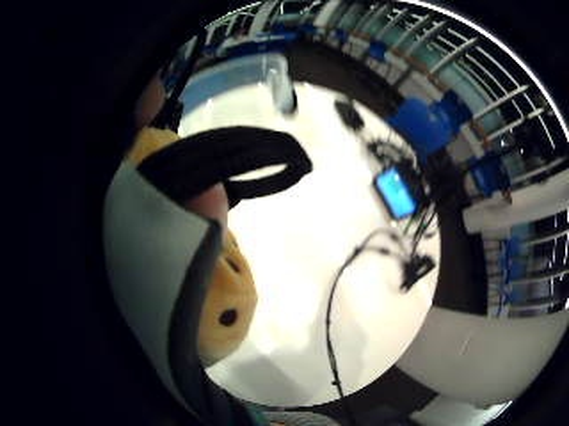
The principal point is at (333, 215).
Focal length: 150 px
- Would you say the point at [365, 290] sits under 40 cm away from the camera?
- Yes
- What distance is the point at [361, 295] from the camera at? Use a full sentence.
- In camera coordinates, the point at [361, 295] has a depth of 28.0 cm.
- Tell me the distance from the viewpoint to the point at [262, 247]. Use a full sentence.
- Along the camera's viewing axis, the point at [262, 247] is 23.6 cm out.
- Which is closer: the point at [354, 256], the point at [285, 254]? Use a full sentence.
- Checking the point at [354, 256] against the point at [285, 254], the one with less depth is the point at [285, 254].
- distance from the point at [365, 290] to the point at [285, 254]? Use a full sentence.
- The distance from the point at [365, 290] to the point at [285, 254] is 18.6 cm.
